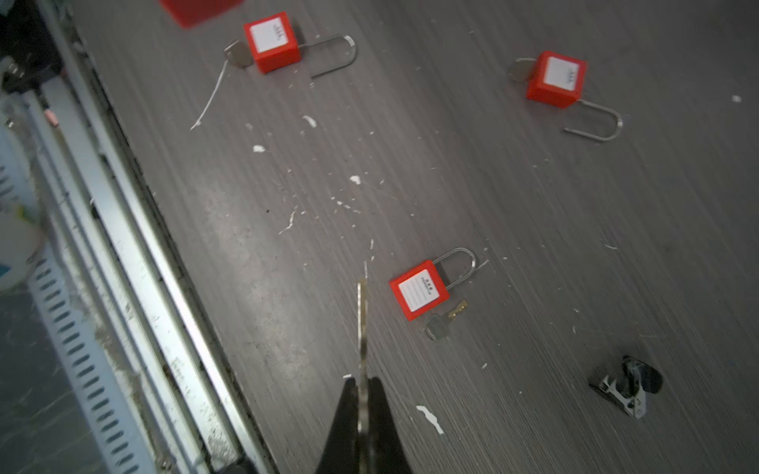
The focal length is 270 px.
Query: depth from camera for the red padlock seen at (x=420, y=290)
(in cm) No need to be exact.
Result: 25 centimetres
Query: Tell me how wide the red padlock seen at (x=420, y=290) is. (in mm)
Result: 39 millimetres
